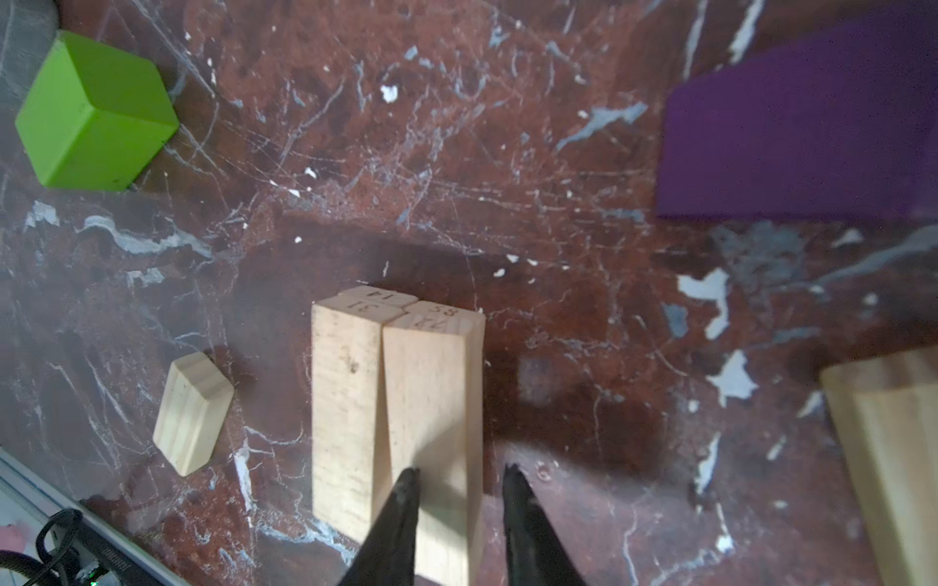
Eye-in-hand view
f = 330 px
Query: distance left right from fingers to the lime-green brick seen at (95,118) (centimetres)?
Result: Left by 13.7 centimetres.
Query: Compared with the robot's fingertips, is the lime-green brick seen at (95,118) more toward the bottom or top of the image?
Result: Top.
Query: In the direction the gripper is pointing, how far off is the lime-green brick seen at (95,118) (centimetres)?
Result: 8.2 centimetres.
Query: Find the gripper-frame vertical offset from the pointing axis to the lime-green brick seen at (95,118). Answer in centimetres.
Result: Up by 8.7 centimetres.
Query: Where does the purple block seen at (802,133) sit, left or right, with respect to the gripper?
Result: Right.
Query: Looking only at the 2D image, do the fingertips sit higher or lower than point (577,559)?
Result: Higher.
